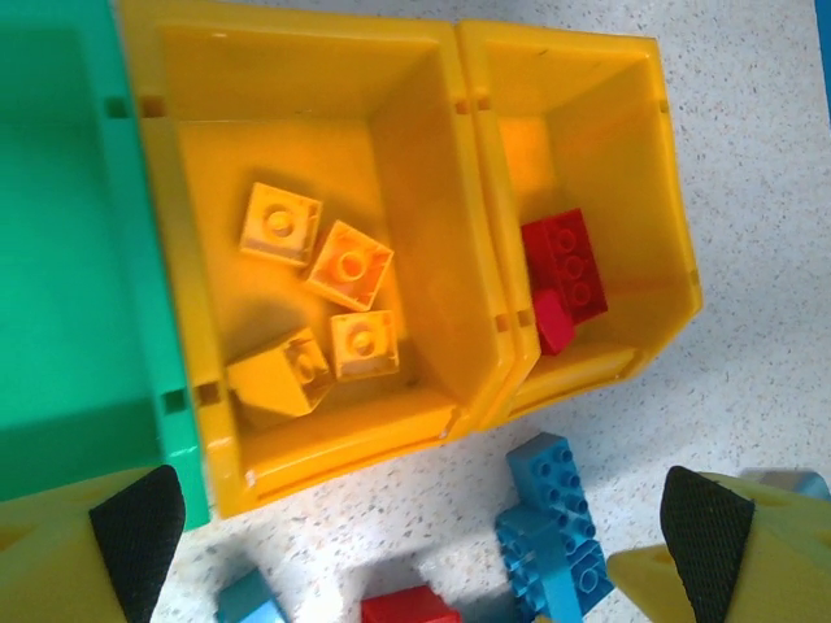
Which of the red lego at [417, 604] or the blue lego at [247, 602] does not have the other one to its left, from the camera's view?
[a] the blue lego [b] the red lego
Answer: a
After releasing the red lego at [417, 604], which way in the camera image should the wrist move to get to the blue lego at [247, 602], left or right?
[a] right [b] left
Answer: b
